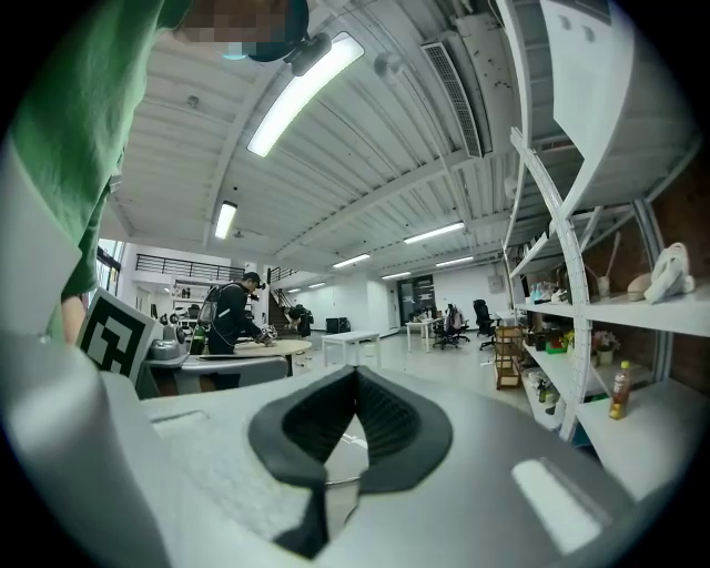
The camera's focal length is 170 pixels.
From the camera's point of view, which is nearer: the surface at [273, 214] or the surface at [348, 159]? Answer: surface at [348, 159]
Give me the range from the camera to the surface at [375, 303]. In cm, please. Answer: 543
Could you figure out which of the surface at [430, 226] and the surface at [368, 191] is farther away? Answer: surface at [430, 226]
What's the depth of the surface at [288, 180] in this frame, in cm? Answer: 196
